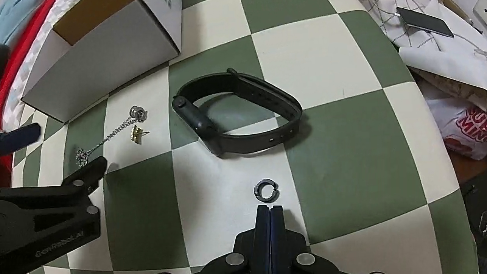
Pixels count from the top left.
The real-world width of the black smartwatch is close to 59 mm.
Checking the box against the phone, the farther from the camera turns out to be the phone.
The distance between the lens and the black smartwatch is 140 mm.
